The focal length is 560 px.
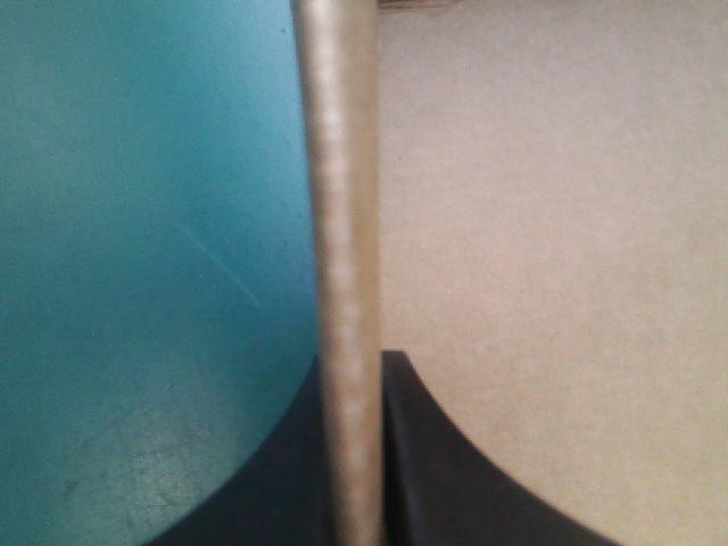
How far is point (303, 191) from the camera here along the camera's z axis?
0.934 ft

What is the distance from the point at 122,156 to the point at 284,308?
116 mm

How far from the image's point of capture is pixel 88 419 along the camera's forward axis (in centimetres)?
28.2

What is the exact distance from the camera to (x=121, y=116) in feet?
0.963

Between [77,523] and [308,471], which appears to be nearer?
[308,471]

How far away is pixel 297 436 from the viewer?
8.4cm

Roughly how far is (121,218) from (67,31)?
0.343ft

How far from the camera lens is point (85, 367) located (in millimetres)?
284

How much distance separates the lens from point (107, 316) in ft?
0.938

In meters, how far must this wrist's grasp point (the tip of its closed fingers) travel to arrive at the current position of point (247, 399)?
0.174

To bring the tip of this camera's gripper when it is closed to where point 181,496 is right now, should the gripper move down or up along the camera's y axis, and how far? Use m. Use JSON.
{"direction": "down", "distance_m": 0.091}

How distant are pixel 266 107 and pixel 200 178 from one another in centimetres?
5.0

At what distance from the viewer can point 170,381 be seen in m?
0.281

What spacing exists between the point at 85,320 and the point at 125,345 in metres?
0.024

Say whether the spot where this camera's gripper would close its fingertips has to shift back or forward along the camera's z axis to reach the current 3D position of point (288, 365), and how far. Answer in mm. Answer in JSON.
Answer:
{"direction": "forward", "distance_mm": 158}

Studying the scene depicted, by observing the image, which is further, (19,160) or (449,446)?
(19,160)

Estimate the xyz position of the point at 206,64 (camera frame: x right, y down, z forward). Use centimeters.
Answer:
(-7.9, -9.4, 29.3)

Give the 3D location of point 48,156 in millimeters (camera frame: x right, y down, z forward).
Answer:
(-161, -46, 294)

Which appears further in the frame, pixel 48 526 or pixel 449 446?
pixel 48 526

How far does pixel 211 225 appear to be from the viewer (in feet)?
0.940

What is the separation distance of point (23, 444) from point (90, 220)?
0.116m

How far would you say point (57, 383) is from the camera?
285mm

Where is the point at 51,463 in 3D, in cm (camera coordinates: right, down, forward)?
(-15.2, 10.8, 28.2)

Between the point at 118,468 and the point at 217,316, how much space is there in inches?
3.45

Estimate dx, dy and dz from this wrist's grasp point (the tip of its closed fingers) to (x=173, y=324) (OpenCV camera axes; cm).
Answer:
(-9.5, 0.9, 16.3)
